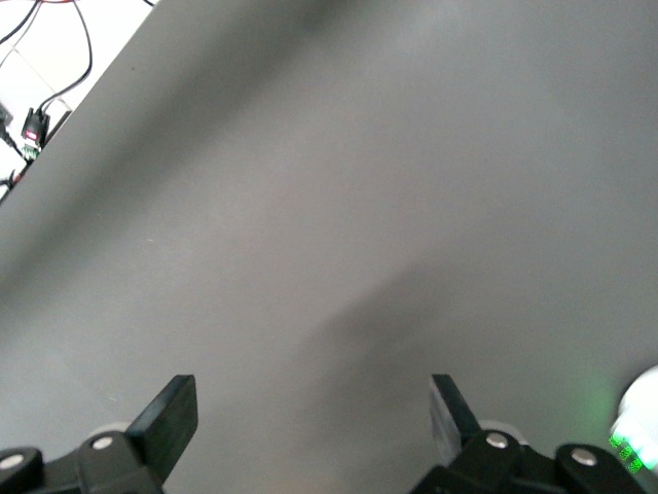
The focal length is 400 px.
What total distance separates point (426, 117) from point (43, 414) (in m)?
1.048

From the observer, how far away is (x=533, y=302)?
24.80 inches

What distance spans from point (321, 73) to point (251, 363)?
52.9 centimetres

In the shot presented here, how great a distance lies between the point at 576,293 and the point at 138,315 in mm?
780

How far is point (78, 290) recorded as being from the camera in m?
0.786

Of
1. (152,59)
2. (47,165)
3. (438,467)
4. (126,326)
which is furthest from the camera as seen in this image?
(126,326)

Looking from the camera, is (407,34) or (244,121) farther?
(244,121)

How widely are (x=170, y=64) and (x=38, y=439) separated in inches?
36.70

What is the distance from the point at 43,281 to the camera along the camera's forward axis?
795mm

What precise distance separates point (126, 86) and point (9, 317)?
579mm

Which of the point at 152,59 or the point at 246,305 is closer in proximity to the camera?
the point at 152,59

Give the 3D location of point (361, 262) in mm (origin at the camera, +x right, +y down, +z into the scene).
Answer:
(49, 24, 663)

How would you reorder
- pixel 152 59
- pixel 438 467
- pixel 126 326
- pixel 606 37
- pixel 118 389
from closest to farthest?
pixel 438 467 → pixel 606 37 → pixel 152 59 → pixel 126 326 → pixel 118 389

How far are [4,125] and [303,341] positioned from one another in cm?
66.1

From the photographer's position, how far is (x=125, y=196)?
0.704 metres

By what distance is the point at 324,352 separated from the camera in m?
0.726

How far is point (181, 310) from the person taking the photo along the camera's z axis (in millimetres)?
755

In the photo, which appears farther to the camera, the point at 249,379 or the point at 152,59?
the point at 249,379

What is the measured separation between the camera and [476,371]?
2.240 ft

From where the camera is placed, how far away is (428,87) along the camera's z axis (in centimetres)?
56.5

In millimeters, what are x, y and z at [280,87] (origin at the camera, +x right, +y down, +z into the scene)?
(-78, -244, 603)

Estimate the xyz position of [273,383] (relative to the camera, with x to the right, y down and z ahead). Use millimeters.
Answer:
(-111, 260, 766)

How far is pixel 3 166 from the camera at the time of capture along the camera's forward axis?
0.733 m
